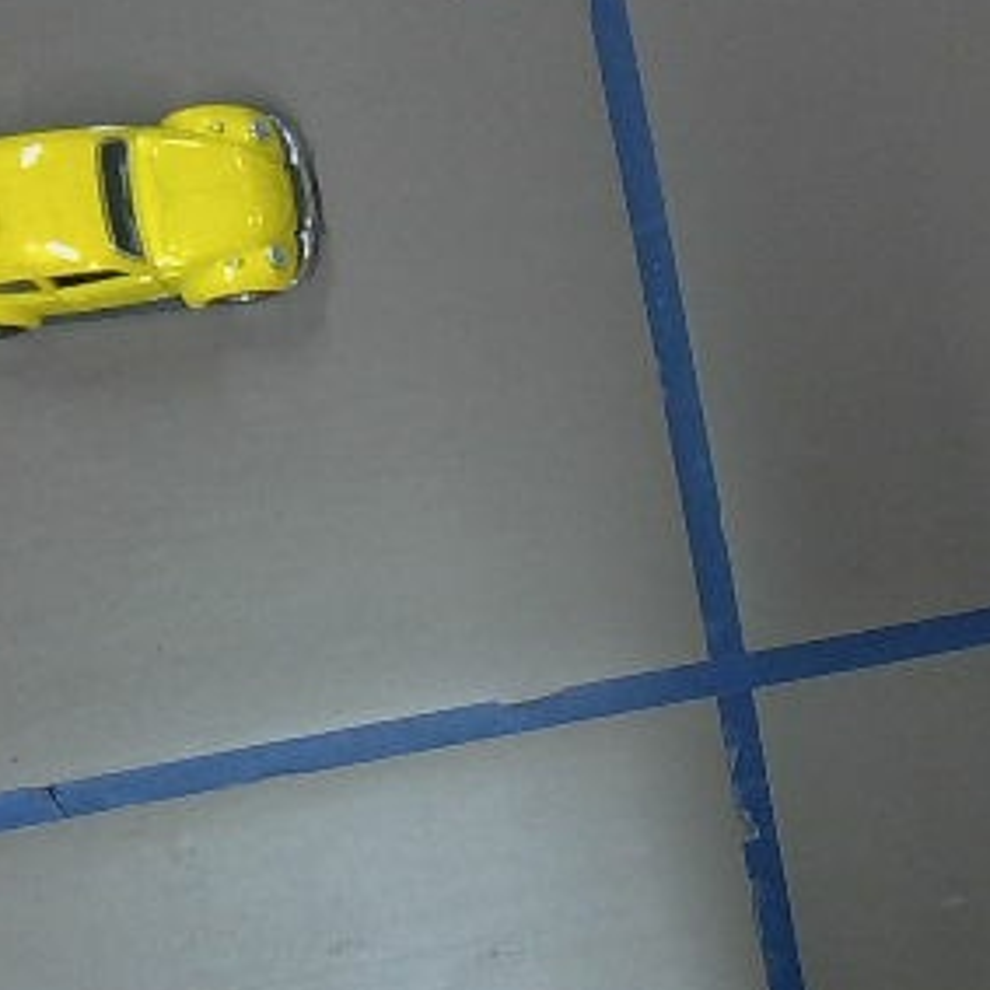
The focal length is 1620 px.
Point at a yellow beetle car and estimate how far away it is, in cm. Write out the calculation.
Pixel: (8, 236)
Edges: (78, 129), (103, 309)
Size in the image = sqrt((103 - 78)**2 + (309 - 129)**2) = 182 px
Real size ~ 4.4 cm
Depth = focal length * real size / size in the image = 1620 * 4.4 / 182 = 39.2 cm
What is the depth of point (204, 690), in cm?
44.7
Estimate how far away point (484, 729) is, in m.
0.448
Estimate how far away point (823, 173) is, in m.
0.428
